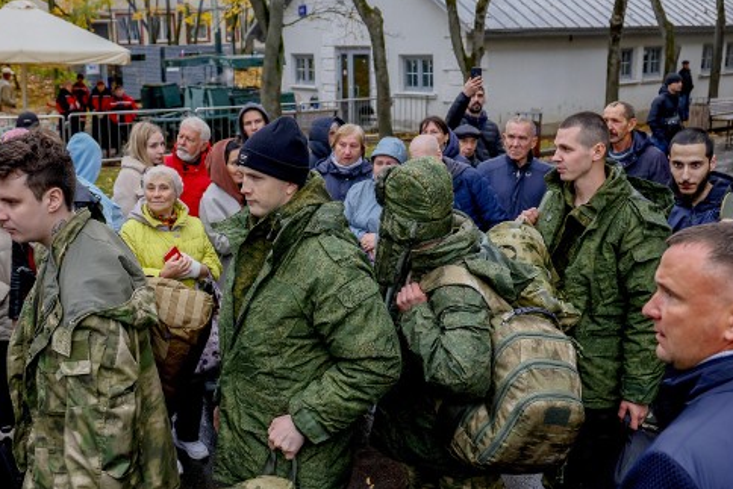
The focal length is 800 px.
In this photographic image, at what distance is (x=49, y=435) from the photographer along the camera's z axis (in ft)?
9.68

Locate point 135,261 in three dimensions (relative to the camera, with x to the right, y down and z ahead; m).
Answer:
(-0.90, 0.07, 3.13)

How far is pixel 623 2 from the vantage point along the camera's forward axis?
19.7m

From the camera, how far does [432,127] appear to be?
7.19 metres

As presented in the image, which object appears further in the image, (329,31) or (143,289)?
(329,31)

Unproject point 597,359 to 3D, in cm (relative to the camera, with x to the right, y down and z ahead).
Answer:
(110, 55, 379)

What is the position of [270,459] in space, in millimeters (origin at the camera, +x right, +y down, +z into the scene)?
(-377, 842, 3108)

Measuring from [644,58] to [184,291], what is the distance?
27.3 meters

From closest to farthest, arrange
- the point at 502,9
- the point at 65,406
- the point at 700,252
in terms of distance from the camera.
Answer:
the point at 700,252 < the point at 65,406 < the point at 502,9

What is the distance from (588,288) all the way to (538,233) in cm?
35

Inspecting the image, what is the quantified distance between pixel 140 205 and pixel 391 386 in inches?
112

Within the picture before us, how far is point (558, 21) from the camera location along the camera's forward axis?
24.4 m

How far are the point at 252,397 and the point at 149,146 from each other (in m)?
3.93

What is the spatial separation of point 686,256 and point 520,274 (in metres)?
1.32

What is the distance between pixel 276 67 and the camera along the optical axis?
1538 centimetres

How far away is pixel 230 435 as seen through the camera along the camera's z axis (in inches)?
127

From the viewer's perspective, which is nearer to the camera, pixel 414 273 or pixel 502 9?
pixel 414 273

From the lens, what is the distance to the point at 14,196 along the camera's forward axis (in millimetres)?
2966

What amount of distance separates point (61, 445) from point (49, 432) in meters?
0.07

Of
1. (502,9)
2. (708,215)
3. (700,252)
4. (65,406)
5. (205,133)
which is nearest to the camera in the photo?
(700,252)

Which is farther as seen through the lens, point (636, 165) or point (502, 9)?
point (502, 9)

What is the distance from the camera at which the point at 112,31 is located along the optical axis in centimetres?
5114

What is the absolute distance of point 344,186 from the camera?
646 cm
